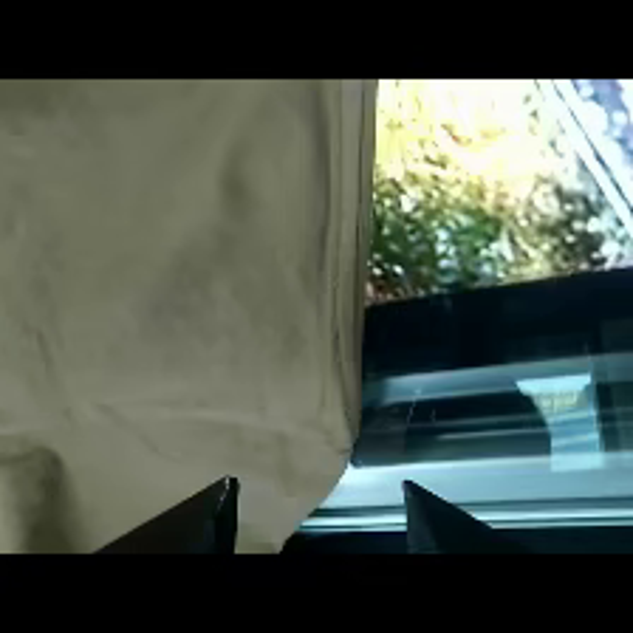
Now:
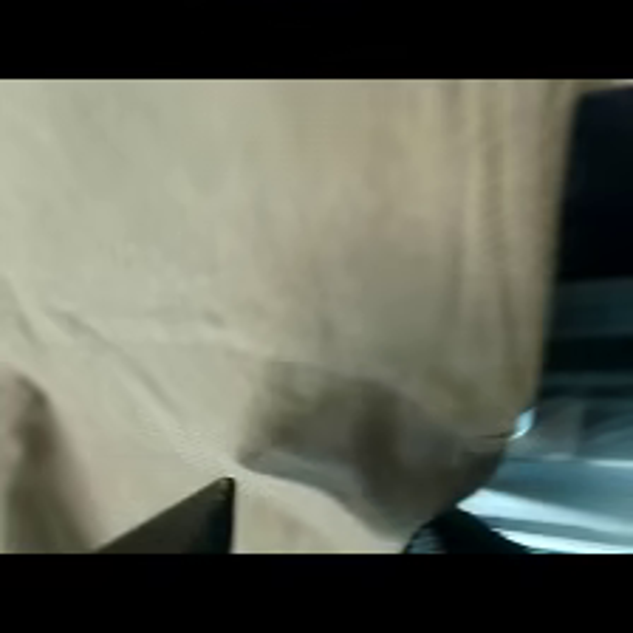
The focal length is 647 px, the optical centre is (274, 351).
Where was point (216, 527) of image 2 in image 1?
on the gripper
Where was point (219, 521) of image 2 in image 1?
on the gripper
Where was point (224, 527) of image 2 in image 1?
on the gripper
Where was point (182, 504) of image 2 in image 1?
on the gripper
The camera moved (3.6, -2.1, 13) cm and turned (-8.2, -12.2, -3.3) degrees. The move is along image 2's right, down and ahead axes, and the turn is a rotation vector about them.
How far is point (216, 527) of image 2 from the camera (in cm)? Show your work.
In image 1: it moves with the camera, so can't triangulate
Estimated depth ≈ 17.3 cm
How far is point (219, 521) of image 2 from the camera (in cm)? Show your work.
In image 1: it moves with the camera, so can't triangulate
Estimated depth ≈ 17.6 cm
